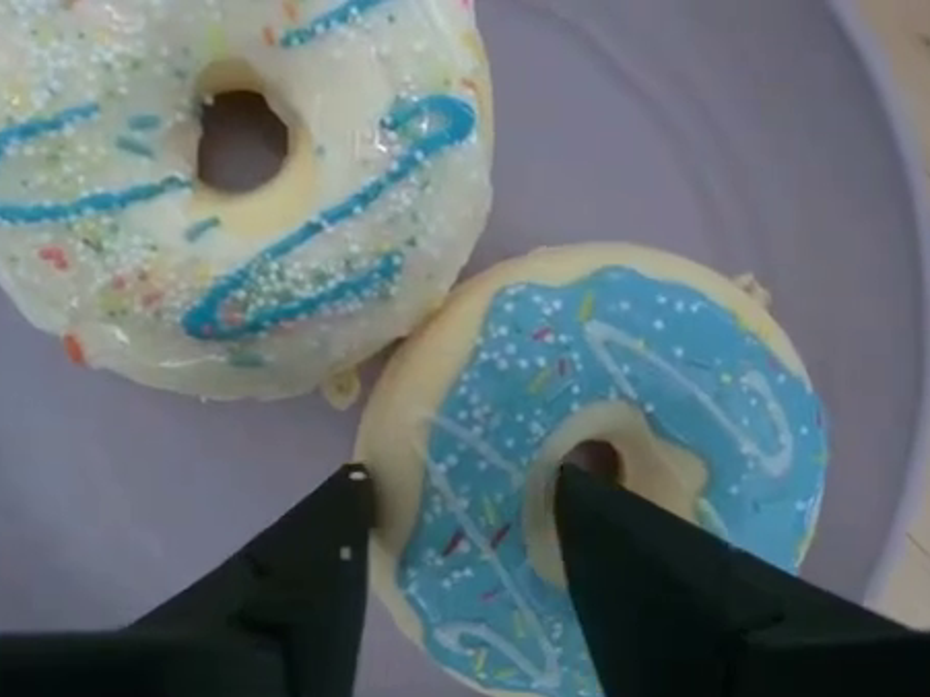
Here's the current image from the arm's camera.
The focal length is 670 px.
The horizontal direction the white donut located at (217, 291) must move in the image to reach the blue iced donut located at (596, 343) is right.
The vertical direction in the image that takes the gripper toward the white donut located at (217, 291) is up.
